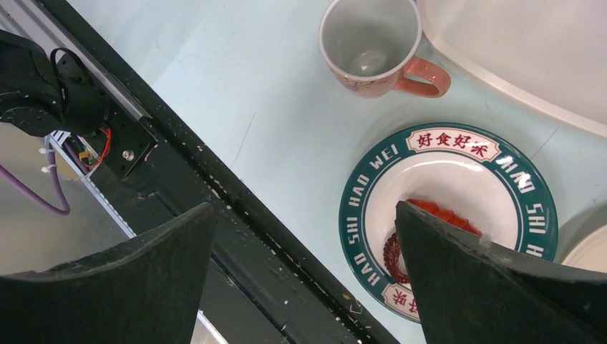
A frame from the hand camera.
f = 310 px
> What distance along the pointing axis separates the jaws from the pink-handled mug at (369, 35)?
approx. 21.8 centimetres
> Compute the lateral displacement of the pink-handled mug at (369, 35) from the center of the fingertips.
right by 6.3 centimetres
